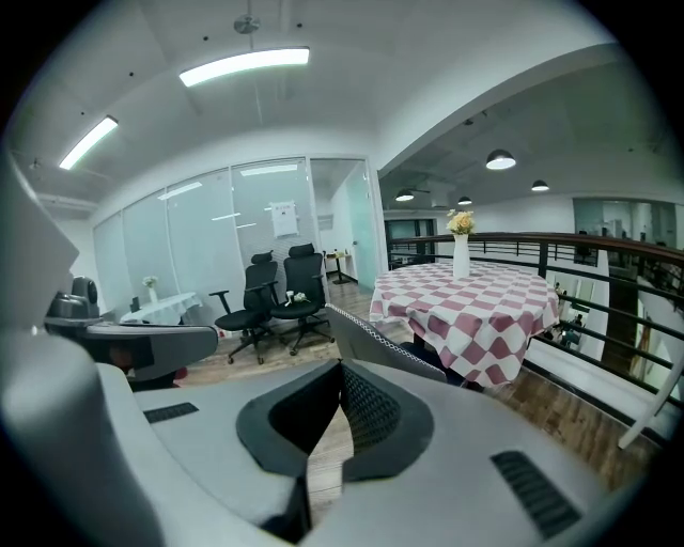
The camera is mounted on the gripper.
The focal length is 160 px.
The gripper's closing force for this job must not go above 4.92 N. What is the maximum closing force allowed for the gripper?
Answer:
4.92 N
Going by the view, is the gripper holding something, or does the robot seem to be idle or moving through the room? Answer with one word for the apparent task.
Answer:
Unclear
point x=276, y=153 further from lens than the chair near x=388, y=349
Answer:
yes
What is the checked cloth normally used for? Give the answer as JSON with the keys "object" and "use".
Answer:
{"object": "checked cloth", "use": "covering a table"}
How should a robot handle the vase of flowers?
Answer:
Grip the vase gently around its body and keep it upright so it doesn't tip over.
